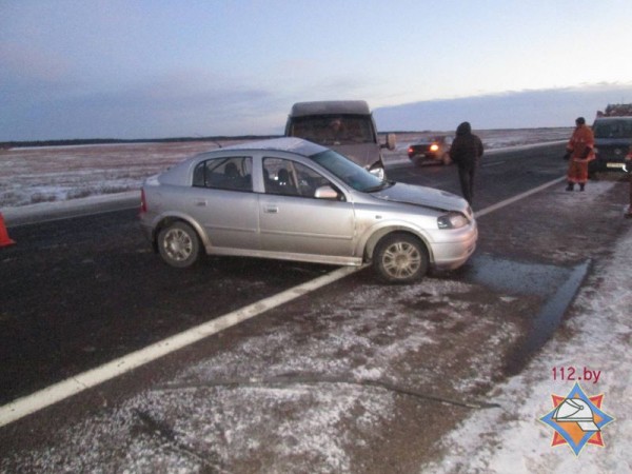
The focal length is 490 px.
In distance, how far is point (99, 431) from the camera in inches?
118

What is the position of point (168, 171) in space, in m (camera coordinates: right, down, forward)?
(-1.99, -0.88, 6.62)

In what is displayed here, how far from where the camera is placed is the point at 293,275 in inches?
239

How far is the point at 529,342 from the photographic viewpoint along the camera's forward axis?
13.4ft

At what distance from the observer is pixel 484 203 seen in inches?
451

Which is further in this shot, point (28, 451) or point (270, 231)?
point (270, 231)

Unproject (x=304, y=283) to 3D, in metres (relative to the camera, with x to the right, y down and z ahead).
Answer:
(-0.13, 0.55, 5.75)

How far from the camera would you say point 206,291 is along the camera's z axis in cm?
557

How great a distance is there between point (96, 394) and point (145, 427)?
631mm

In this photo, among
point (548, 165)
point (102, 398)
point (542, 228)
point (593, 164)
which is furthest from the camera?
point (548, 165)

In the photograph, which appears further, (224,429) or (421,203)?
(421,203)

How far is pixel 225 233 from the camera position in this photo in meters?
6.25

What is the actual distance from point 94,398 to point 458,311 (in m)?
3.27

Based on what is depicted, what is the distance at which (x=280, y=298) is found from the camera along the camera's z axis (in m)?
5.26

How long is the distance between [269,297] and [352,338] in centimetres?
138

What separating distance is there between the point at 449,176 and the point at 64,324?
620 inches

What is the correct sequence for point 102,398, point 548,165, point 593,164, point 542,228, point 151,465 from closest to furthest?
point 151,465 → point 102,398 → point 542,228 → point 593,164 → point 548,165

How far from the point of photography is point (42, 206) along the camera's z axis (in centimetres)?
1322

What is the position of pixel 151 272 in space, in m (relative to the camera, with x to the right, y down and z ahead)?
(-2.13, 0.46, 6.38)

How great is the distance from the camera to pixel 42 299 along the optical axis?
214 inches

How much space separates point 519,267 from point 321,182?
2.78 metres

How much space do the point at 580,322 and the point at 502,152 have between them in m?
33.9

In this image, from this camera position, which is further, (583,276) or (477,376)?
(583,276)
